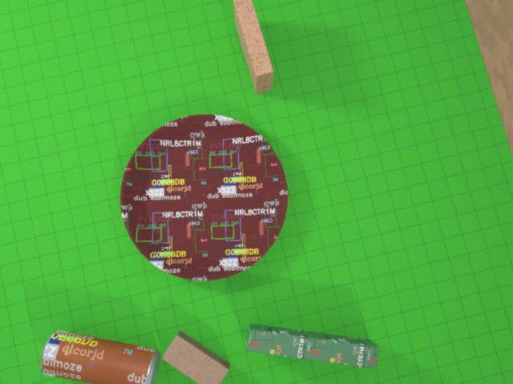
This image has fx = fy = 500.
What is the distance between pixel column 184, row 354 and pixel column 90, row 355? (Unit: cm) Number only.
11.1
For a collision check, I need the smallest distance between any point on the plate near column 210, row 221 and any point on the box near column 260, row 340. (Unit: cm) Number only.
6.6
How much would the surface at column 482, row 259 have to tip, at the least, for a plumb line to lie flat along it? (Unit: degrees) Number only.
90
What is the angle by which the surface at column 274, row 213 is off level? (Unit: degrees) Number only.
34
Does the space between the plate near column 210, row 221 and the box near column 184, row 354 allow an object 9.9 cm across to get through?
No.
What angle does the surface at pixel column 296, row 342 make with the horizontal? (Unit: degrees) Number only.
0
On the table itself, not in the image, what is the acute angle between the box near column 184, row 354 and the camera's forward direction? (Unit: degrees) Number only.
59
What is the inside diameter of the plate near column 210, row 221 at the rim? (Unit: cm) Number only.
20.9
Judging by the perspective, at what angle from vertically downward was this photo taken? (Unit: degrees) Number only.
6
